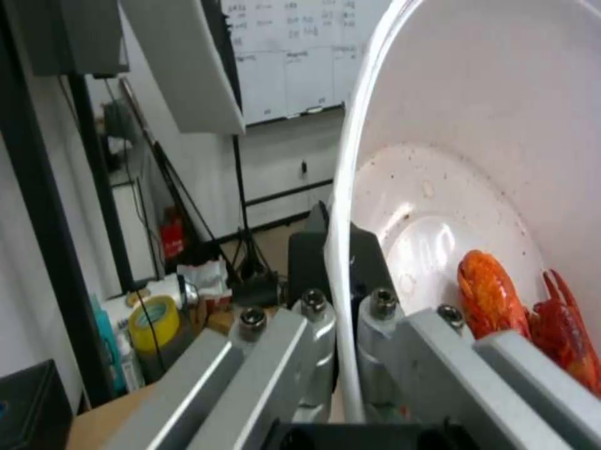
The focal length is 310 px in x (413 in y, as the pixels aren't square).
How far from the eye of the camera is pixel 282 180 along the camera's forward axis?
9.676 feet

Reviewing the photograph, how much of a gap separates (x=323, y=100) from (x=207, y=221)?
1348 millimetres

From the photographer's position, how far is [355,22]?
9.008ft

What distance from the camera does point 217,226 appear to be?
9.308 ft

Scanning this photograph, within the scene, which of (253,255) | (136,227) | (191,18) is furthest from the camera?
(253,255)

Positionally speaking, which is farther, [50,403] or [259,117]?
[259,117]

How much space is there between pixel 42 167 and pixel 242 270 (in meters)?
1.798

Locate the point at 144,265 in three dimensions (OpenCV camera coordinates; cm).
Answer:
(-87.3, 16.4, 170.2)

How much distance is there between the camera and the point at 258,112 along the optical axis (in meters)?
2.542

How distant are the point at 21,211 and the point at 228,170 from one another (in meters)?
2.151

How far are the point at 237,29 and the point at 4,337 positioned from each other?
7.434 ft

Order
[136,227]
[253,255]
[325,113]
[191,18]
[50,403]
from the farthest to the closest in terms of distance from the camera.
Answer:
[325,113] > [253,255] > [136,227] > [191,18] > [50,403]

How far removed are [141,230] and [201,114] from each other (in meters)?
0.601

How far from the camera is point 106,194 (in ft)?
3.580

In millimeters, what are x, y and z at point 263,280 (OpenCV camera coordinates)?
(-257, 285, 2148)

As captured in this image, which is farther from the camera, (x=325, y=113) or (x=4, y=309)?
(x=325, y=113)

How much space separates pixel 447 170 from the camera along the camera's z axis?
23.1 cm

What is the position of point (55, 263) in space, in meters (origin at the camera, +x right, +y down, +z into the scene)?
(-0.467, 0.053, 0.572)

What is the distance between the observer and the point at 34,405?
0.466 metres

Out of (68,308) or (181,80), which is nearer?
(68,308)

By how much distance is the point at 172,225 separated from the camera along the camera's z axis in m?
2.427

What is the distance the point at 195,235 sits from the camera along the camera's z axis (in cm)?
250.6

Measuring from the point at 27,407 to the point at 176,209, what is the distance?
2194 mm
